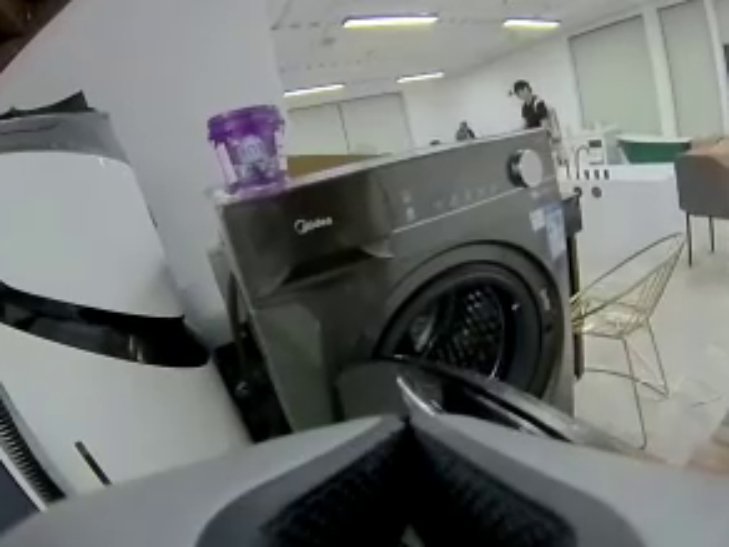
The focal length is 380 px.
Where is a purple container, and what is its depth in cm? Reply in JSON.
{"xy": [248, 141], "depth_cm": 73.4}
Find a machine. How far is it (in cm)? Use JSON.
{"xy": [408, 290], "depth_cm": 53.7}
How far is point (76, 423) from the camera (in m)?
0.41
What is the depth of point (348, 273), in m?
0.49
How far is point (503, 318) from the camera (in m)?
0.75
